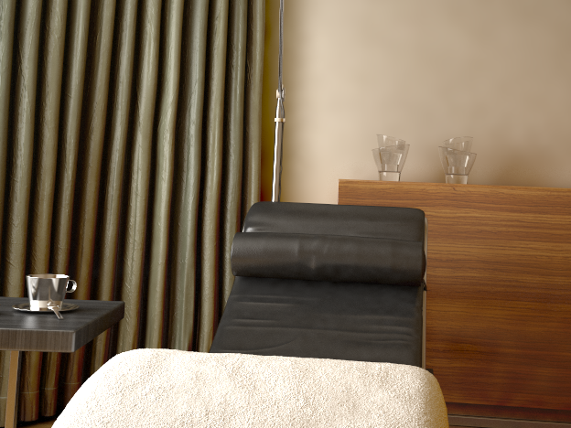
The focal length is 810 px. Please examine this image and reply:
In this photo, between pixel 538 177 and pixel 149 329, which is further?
pixel 538 177

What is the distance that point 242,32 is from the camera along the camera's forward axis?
10.9ft

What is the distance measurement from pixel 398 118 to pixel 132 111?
3.75 feet

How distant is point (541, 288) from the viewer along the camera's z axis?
9.80 ft

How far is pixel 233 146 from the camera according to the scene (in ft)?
10.8

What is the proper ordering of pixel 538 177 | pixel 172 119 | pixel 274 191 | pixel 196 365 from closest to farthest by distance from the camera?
pixel 196 365, pixel 274 191, pixel 172 119, pixel 538 177

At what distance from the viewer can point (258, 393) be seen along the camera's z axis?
1.35 metres

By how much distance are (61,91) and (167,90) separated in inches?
15.9

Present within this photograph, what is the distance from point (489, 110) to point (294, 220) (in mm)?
1329

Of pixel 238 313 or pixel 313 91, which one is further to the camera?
pixel 313 91

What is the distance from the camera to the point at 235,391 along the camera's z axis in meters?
1.35

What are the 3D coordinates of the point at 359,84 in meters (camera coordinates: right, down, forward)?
(0.33, -0.57, 3.53)

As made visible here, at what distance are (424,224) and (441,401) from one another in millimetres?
1176

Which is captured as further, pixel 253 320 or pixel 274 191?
pixel 274 191

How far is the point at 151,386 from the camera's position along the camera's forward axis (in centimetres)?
138

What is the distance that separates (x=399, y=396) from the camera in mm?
1331

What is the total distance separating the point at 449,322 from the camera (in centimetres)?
304

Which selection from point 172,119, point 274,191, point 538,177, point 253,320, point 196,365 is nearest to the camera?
point 196,365

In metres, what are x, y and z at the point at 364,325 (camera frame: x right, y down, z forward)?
(0.22, 0.30, 2.26)

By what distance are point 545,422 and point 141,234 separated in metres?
1.66

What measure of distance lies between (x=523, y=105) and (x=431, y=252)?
0.86 m

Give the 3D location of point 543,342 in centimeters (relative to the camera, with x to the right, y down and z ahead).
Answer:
(95, 47, 299)

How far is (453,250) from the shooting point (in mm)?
3037
